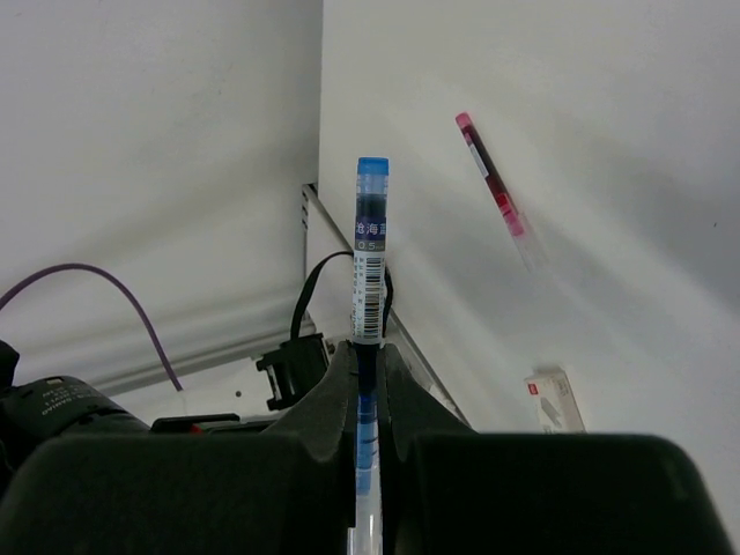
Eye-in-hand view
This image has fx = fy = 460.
Given point <682, 214> and point <570, 393>, the farther one from the lens is point <570, 393>.
Point <350, 361> is at a depth of 12.0 cm.
Comparing point <53, 105> with point <105, 201>, the nearer to the camera is point <53, 105>.
The image puts point <645, 186> at a depth of 24.4 cm.
The camera's distance to point <523, 172> comes out to 32.4 cm.
Straight-line distance, point <645, 186> to point <53, 105>: 66.8 cm.
